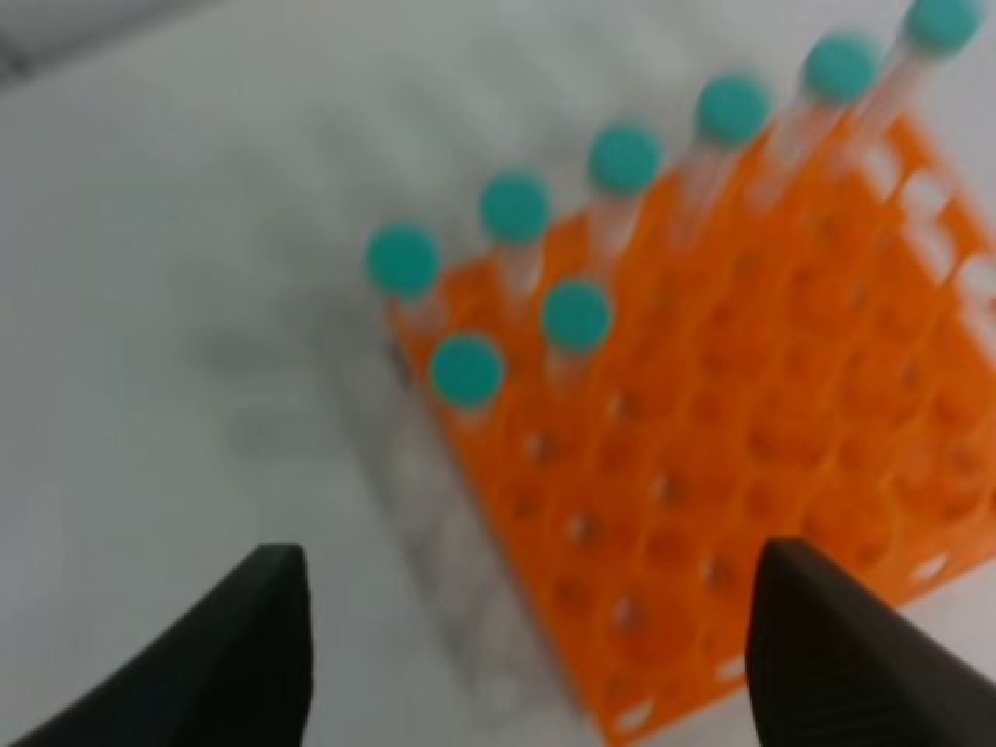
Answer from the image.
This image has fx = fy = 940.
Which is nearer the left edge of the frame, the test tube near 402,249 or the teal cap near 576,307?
the test tube
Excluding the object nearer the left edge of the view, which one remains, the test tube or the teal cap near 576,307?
the teal cap
